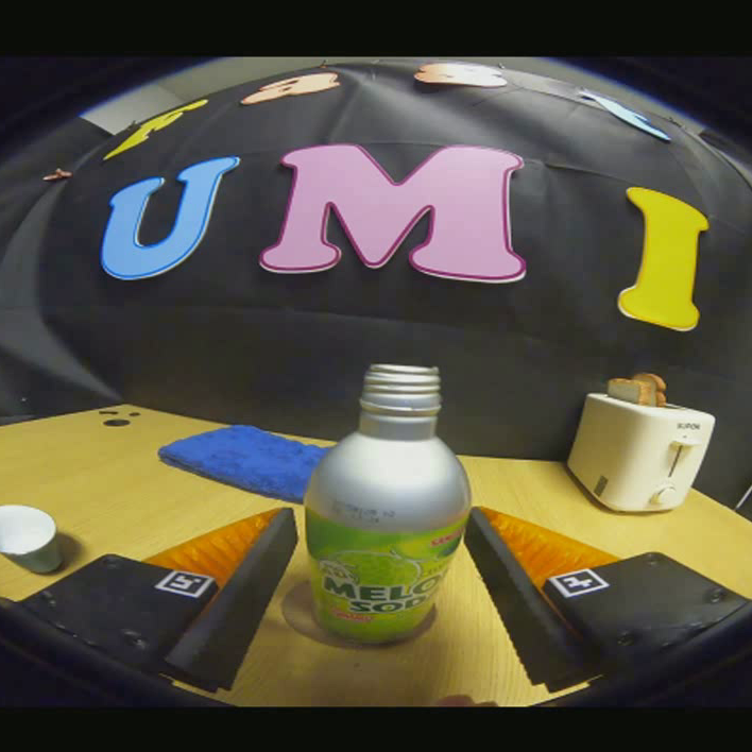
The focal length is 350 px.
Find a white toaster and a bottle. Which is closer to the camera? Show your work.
White toaster: pixel (636, 458), depth ≈ 30.4 cm
Bottle: pixel (386, 497), depth ≈ 11.7 cm
Depths: 11.7 < 30.4
Closer to the camera: bottle
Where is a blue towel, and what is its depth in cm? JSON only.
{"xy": [244, 458], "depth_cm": 37.4}
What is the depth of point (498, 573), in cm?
10.1
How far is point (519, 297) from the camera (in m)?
0.456
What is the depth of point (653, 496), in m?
0.292
